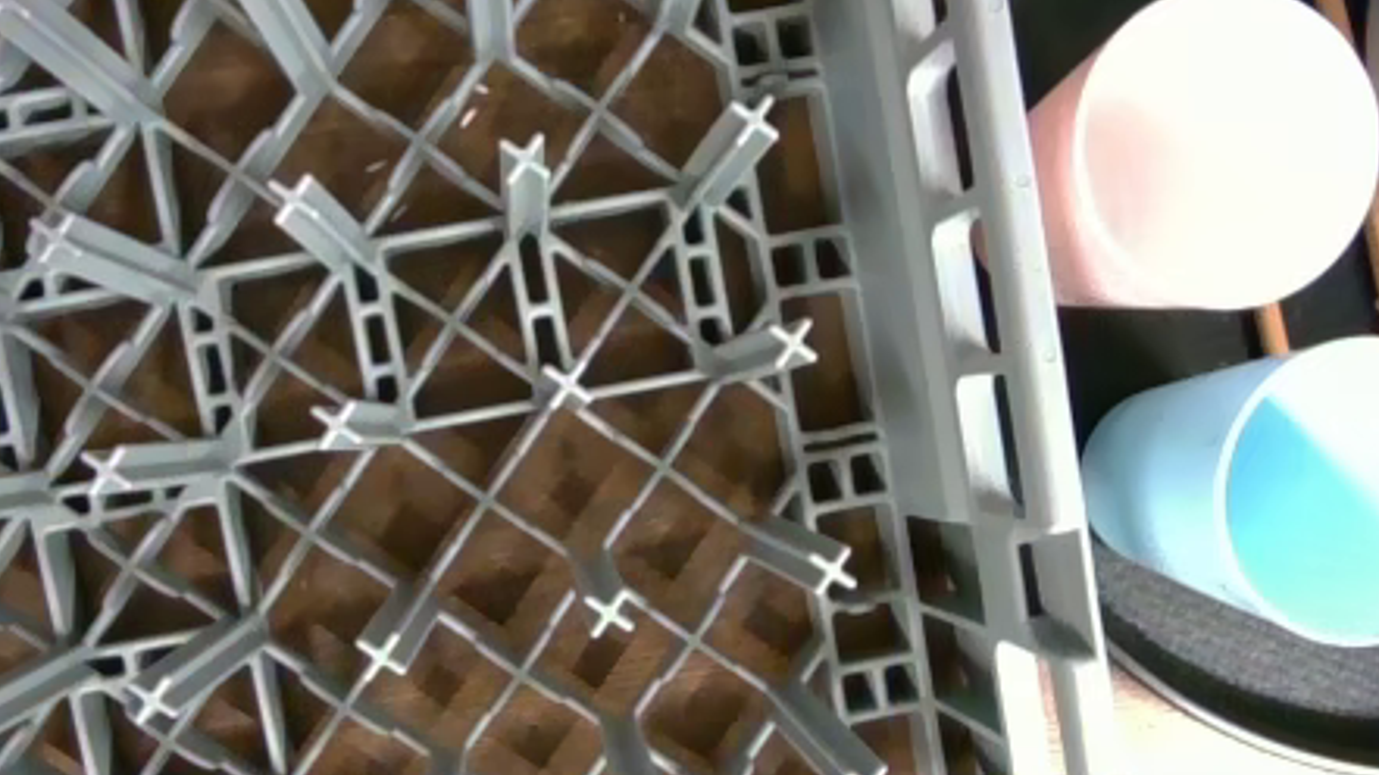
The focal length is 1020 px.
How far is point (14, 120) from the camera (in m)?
0.296
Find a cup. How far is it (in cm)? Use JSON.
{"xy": [1299, 473], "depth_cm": 29.4}
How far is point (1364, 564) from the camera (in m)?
0.272
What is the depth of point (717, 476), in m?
0.320
